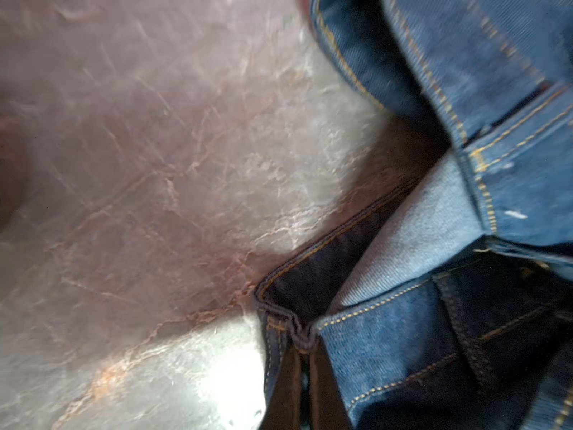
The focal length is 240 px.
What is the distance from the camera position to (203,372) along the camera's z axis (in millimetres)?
120

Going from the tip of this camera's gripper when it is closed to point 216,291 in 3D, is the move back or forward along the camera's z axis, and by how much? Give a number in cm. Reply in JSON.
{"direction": "forward", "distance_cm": 2.5}

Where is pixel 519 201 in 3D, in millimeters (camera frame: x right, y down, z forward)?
(92, -5, 89)

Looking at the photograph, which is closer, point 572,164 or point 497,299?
point 572,164

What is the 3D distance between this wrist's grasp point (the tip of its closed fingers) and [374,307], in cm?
3.5

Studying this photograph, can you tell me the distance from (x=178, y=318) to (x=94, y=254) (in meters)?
0.044

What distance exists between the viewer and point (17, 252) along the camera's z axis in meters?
0.105

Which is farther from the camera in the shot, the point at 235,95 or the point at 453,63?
the point at 235,95

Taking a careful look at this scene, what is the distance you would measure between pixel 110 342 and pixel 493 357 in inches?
6.82

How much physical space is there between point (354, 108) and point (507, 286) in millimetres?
113

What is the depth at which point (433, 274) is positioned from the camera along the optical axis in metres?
0.113

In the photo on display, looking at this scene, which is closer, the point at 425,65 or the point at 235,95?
the point at 425,65

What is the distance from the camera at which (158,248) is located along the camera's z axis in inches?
4.47

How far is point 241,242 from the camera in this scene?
0.120m

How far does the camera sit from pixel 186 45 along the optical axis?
11.1 cm

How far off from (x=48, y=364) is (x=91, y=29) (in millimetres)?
131

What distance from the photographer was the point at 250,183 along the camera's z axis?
11.9cm

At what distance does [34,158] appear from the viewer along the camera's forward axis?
0.104 m

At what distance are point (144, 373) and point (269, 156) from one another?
0.110 m

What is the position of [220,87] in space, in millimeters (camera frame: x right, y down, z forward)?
(-30, -55, 114)

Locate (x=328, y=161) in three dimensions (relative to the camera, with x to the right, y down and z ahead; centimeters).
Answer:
(2.2, -2.6, 12.5)

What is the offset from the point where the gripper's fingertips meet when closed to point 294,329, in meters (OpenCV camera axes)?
(-0.003, -0.007, 0.003)

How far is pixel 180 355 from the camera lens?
0.118 meters

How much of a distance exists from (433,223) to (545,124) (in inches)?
1.96

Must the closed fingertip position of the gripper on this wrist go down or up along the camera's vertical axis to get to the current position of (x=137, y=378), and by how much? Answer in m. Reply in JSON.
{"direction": "down", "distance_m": 0.019}
